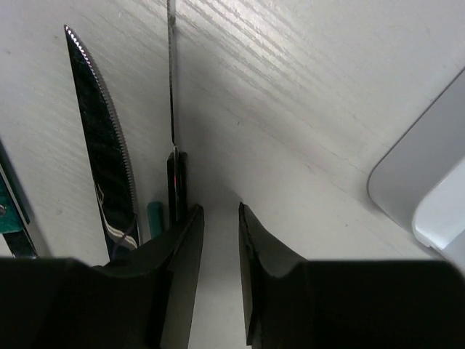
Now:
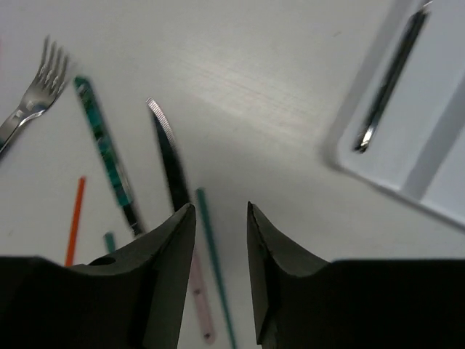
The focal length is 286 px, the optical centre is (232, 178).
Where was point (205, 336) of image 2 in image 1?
out of view
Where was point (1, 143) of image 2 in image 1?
out of view
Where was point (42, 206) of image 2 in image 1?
out of view
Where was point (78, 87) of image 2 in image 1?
out of view
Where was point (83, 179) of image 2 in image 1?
out of view
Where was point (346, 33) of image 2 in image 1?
out of view
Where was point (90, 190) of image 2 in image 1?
out of view
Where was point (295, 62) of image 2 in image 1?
[379, 23]
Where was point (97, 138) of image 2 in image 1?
out of view
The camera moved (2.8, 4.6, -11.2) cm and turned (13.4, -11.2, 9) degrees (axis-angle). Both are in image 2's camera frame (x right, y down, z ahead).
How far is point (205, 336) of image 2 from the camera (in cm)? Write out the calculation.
Same point in image 1: out of view, so can't triangulate
Depth ~ 28.0 cm
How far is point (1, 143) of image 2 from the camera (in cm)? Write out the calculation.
Same point in image 1: out of view, so can't triangulate
Depth ~ 24.7 cm
